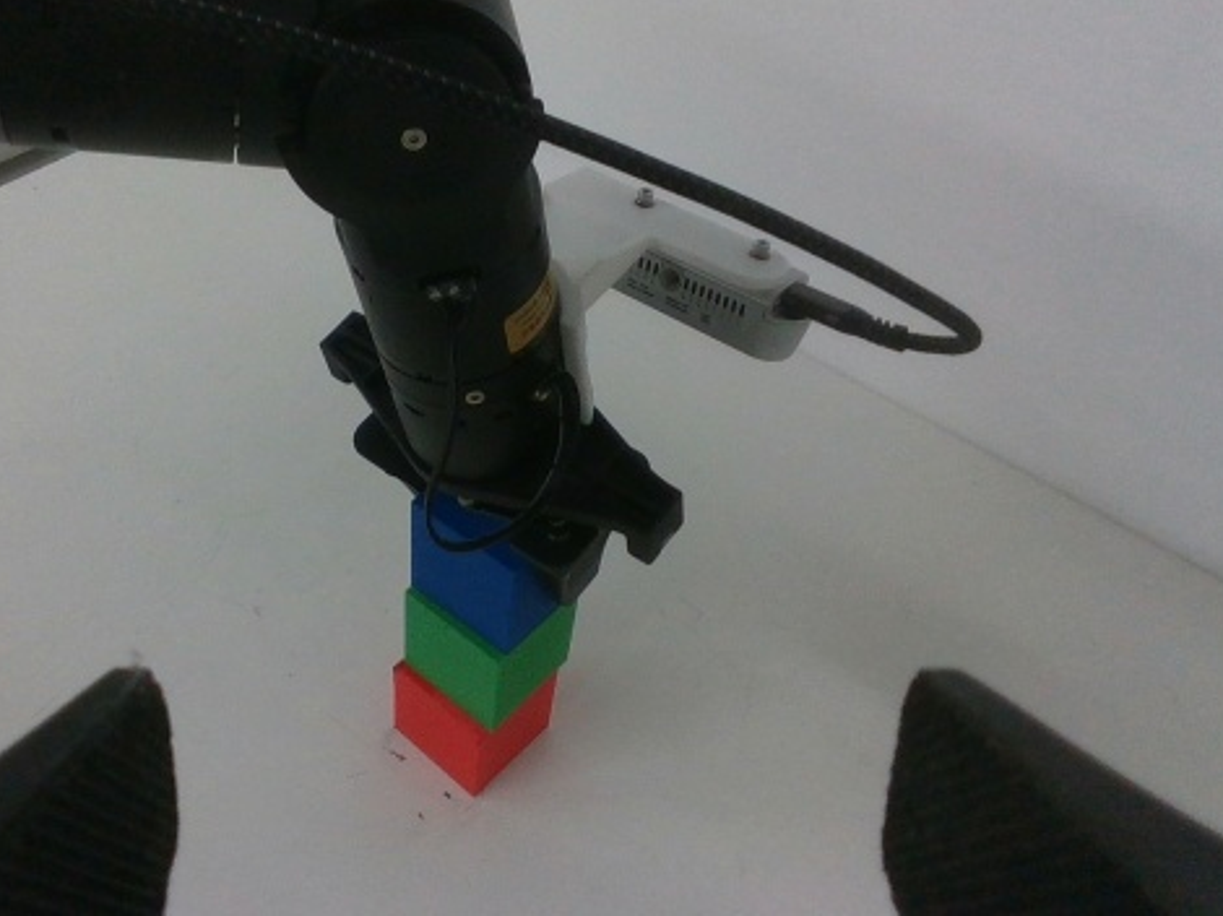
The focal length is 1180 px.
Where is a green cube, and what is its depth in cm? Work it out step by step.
Location: (487, 680)
Edges: (407, 654), (555, 671)
Span in the image = √((555 - 407)² + (671 - 654)²) = 149 px
True span ≈ 6.1 cm
Depth = focal length × true span / span in the image = 1180 × 6.1 / 149 = 48.3 cm
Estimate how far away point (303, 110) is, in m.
0.244
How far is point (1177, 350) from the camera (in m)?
0.574
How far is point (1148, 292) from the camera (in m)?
0.566
